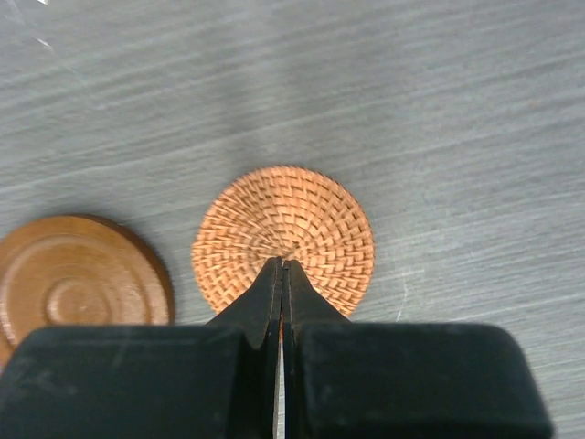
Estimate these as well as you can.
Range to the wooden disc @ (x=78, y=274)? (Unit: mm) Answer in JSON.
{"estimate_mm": 197}
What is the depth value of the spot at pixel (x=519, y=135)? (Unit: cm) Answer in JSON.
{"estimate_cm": 18.7}
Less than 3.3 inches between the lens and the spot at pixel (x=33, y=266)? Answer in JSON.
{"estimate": false}
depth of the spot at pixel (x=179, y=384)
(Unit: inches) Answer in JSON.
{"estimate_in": 1.2}
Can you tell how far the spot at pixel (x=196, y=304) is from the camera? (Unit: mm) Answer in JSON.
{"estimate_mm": 206}
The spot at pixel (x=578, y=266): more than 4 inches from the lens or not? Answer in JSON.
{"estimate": true}
